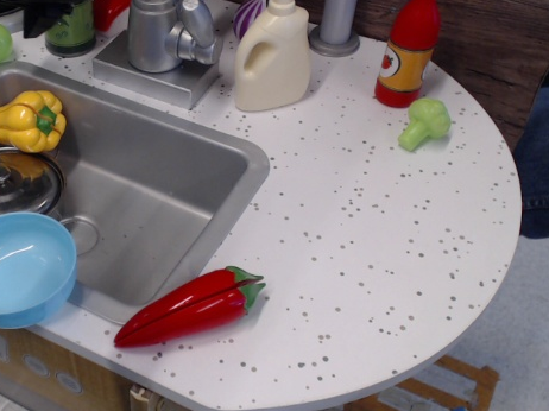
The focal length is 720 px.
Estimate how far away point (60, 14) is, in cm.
53.5
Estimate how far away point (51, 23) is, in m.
0.545
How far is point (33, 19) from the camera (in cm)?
56.5
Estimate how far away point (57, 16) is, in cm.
53.5
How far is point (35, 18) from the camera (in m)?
0.560
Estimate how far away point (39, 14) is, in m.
0.537
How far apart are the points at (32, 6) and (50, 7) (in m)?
0.016
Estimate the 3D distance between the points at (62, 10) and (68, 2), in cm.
0.9
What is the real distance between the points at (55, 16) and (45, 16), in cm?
0.7
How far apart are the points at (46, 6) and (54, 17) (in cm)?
1.0
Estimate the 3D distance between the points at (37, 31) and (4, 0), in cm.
5.7
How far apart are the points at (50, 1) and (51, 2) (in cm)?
0.1
